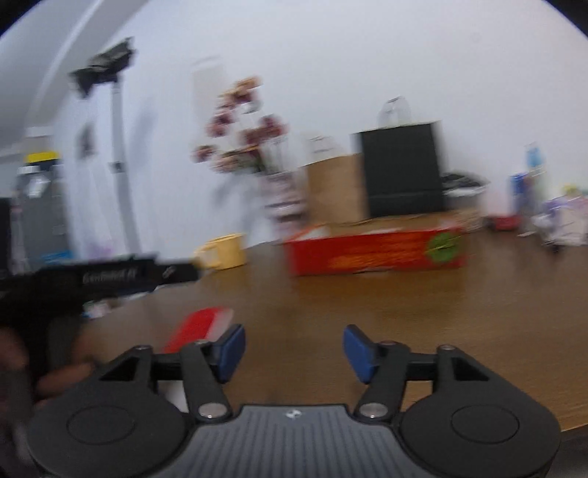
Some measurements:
### Tell me which of pixel <70, 238> and pixel <168, 80> sits nearer to the lens.
pixel <168, 80>

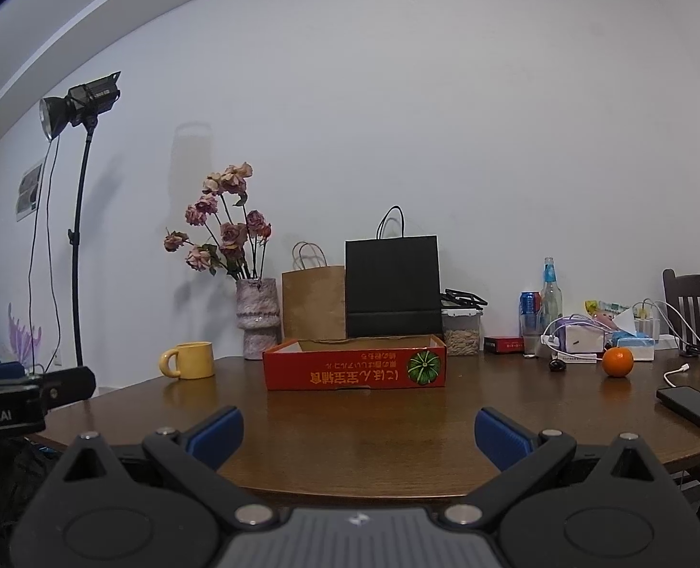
### Tell me which of pixel <533, 170> and pixel <137, 306> sits nearer to the lens.
pixel <533, 170>

